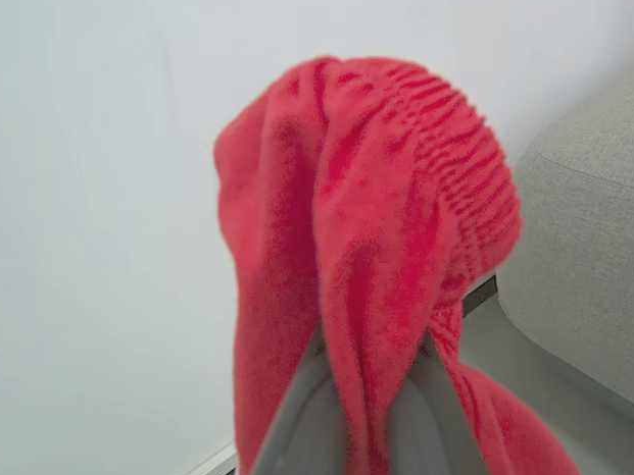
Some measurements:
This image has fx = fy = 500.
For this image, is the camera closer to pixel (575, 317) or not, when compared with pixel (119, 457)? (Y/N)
Y.

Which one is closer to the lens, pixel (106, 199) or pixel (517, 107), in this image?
Pixel (106, 199), it seems.

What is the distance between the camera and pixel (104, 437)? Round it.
It's about 50 cm away.

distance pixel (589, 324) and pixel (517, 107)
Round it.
33 cm or so.

